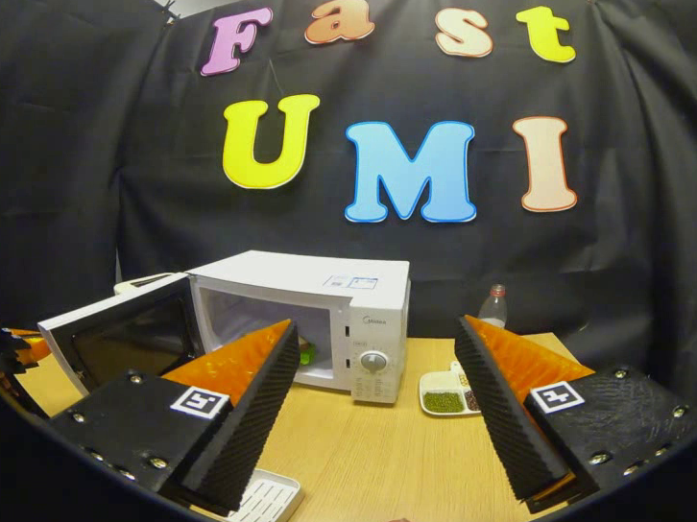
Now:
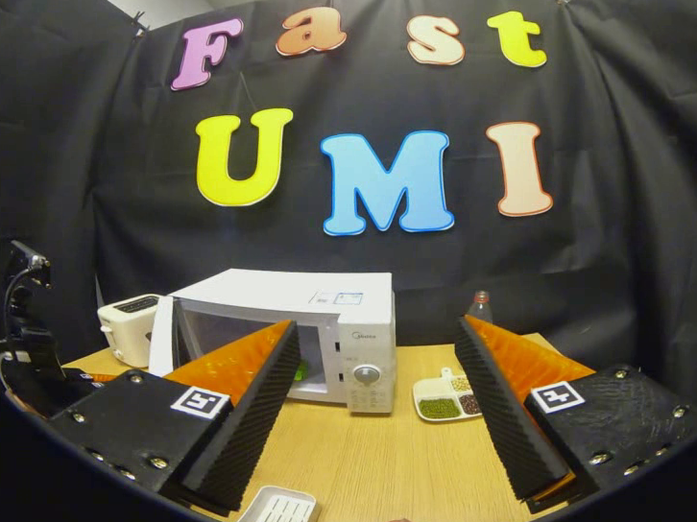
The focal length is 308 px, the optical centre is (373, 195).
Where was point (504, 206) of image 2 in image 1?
[527, 201]
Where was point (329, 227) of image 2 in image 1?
[351, 214]
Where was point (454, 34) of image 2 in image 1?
[482, 27]
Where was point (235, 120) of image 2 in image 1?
[263, 105]
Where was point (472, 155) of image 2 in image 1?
[497, 148]
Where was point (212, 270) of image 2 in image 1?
[232, 250]
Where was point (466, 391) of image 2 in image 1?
[468, 387]
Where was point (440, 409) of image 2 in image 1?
[444, 403]
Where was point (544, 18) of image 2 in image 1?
[574, 14]
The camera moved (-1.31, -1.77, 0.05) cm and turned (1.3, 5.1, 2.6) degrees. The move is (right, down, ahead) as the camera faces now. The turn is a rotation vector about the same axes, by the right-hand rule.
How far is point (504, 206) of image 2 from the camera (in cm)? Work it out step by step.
Same point in image 1: (527, 201)
Lens distortion: too large to triangulate
Estimated depth ≈ 80.8 cm
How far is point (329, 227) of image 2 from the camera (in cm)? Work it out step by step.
Same point in image 1: (351, 214)
Lens distortion: small
Corrected for the turn = (351, 214) rotated by (-1.3, -5.1, -2.6) degrees = (324, 223)
Shift in x = 324 − 329 = -5 px, too small to triangulate
Estimated depth ≈ 82.9 cm
